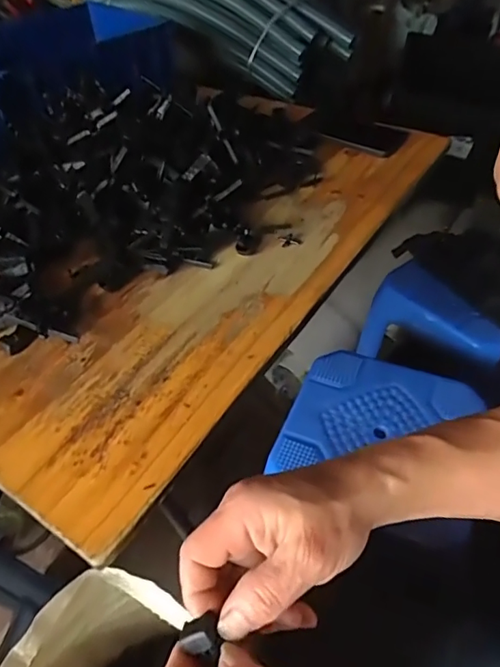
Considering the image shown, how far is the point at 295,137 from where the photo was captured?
708 mm

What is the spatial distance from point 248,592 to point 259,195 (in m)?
0.510

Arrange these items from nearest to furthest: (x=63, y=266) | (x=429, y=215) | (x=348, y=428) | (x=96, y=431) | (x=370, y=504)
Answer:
(x=370, y=504), (x=96, y=431), (x=63, y=266), (x=348, y=428), (x=429, y=215)

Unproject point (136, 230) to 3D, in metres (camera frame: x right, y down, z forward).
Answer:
(-0.134, -0.122, 0.589)

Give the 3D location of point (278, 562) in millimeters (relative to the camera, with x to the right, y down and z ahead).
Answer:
(15, 117, 263)

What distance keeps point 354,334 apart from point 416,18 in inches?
44.97

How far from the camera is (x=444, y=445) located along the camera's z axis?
315mm

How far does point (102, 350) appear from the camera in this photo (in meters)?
0.494

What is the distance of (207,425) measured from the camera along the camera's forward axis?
42.9 cm

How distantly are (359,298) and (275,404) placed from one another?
398 millimetres

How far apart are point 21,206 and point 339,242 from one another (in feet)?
1.257

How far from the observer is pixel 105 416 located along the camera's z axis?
43.8 centimetres

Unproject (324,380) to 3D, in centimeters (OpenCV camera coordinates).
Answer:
(11.7, 7.4, 79.2)

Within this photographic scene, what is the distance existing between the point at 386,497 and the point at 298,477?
0.055 m

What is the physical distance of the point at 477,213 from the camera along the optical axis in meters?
1.594

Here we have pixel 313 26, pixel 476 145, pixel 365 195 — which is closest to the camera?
pixel 365 195

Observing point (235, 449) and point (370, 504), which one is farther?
point (235, 449)

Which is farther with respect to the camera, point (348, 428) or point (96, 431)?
point (348, 428)

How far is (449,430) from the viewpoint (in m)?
0.329

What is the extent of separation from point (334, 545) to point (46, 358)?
33.5 cm

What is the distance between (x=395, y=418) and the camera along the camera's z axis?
0.740m

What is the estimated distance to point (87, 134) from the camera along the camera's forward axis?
648 millimetres

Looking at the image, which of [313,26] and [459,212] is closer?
[313,26]
